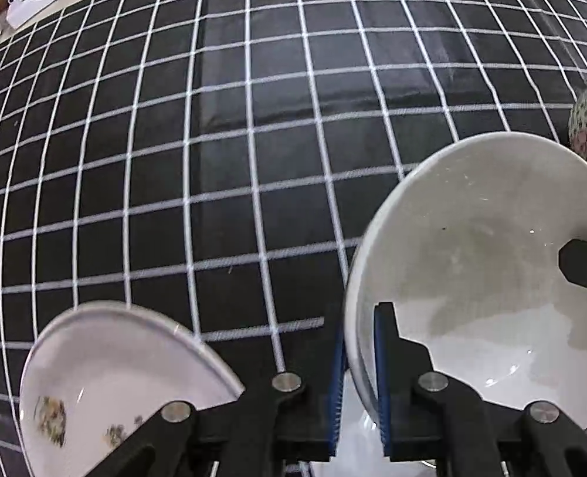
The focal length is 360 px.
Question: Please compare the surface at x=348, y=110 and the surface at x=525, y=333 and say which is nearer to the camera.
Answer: The surface at x=525, y=333.

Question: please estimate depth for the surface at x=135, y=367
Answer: ~0.202 metres.

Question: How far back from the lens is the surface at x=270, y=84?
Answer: ~0.266 metres.

